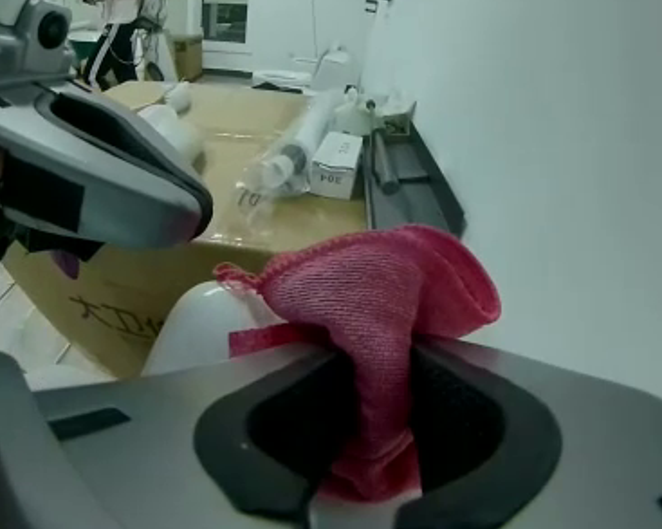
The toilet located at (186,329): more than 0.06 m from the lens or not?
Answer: yes
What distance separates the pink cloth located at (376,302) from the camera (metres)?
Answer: It's roughly 0.099 m from the lens.
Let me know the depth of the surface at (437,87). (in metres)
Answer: Estimated at 0.346 m.
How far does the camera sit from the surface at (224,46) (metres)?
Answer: Around 2.948 m.
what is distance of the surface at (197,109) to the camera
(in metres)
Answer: 0.539 m from the camera.
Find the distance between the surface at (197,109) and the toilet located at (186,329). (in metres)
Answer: 0.592 m or so.
